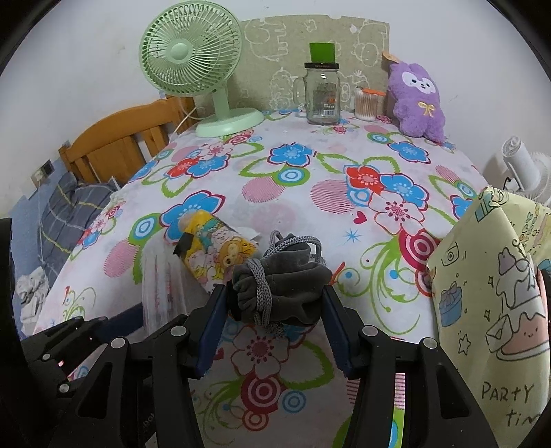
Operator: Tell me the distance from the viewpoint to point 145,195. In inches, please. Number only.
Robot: 11.6
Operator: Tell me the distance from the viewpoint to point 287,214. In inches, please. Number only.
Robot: 8.8
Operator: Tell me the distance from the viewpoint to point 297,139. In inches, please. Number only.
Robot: 14.0
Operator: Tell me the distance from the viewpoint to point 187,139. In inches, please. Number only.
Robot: 17.5
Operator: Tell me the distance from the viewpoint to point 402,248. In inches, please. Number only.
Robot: 6.9
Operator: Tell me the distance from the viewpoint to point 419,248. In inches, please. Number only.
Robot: 6.8
